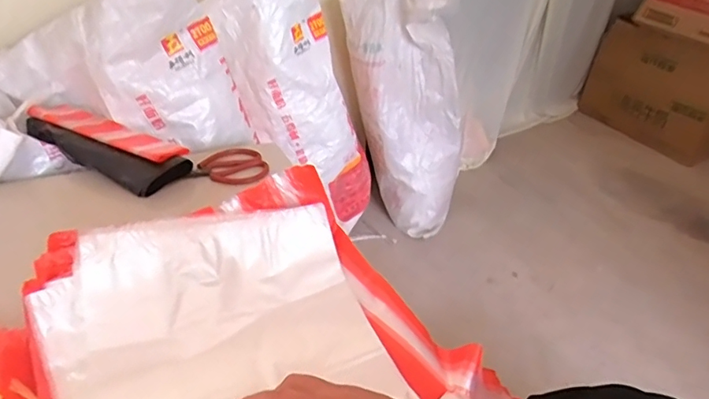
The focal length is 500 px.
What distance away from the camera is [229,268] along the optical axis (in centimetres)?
53.0

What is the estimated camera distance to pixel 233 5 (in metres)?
1.07

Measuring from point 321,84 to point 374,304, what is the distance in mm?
730

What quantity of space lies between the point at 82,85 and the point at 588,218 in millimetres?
1537

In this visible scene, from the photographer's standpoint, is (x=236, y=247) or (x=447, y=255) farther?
(x=447, y=255)

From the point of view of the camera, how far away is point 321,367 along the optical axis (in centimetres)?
48.8

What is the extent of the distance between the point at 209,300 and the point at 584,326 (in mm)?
1135

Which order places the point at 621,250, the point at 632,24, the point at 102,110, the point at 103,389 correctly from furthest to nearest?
the point at 632,24 > the point at 621,250 > the point at 102,110 > the point at 103,389

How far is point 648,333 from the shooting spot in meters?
1.34

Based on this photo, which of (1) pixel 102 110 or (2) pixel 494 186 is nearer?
(1) pixel 102 110

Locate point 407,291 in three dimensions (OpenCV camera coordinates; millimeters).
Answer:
(134, 231, 1259)

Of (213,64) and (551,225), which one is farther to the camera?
(551,225)

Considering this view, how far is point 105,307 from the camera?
1.526ft

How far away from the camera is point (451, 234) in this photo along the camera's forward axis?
59.09 inches

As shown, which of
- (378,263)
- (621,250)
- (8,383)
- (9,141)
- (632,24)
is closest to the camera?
(8,383)

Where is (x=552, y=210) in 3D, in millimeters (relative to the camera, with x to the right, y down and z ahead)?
(673, 39, 1700)

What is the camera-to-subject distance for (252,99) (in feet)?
3.79

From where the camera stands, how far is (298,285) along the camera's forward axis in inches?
22.02

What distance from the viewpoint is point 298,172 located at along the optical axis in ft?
1.88

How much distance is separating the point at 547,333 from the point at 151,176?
1.00 meters

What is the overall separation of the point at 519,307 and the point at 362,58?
763 mm

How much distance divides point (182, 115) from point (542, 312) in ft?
3.32

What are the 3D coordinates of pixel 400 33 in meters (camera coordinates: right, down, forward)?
(0.113, -0.405, 1.222)
